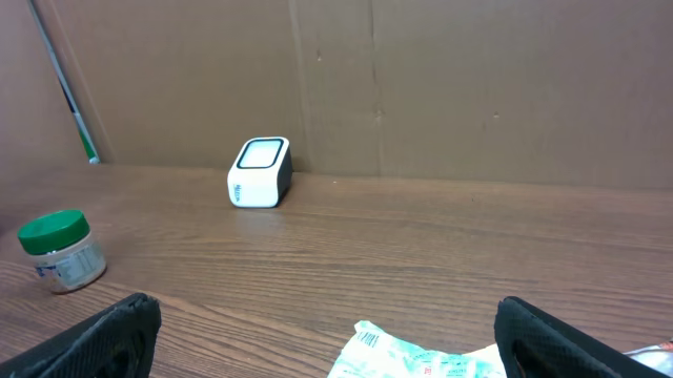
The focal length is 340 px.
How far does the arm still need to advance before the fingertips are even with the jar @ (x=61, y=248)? That'd be 0.258 m.
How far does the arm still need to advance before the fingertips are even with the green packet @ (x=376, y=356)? That'd be 0.118 m.
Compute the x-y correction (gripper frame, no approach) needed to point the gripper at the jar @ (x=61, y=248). The sideways and vertical offset from the gripper's axis to the jar @ (x=61, y=248) is 0.322 m to the left and 0.159 m down.
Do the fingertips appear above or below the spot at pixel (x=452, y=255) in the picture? In the picture, the fingertips are below the spot at pixel (x=452, y=255).
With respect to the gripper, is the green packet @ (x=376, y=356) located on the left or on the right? Right, as far as I can tell.
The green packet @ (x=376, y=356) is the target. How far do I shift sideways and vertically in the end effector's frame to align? It's 0.034 m to the right and 0.163 m down.
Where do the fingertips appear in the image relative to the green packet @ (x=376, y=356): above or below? In the image, the fingertips are above the green packet @ (x=376, y=356).
